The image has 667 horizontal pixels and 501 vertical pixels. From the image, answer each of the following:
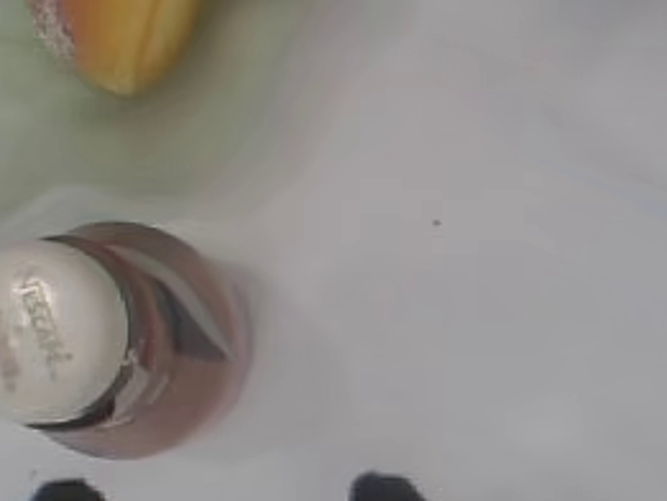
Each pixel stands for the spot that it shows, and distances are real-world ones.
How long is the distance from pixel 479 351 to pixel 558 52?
0.091 meters

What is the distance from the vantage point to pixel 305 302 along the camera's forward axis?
374 millimetres

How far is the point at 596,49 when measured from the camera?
1.242 feet

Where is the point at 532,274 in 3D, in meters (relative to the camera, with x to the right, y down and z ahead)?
(0.057, 0.007, 0.373)

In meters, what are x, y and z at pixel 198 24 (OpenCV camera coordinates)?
(-0.038, -0.063, 0.349)

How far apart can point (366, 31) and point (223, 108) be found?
6.5cm

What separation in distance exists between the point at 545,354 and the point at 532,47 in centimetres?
9.0

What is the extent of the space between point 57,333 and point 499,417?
19.0cm

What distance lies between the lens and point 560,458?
0.369m

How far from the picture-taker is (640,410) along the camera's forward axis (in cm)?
36.9

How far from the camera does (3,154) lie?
1.177 ft

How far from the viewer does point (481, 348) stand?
0.372 metres

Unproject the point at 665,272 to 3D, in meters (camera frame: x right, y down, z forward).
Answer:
(0.094, 0.006, 0.373)

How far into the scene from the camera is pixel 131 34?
33.0 centimetres

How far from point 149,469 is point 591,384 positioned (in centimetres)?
13.0

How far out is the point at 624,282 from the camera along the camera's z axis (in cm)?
37.3

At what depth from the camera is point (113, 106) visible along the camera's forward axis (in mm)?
360
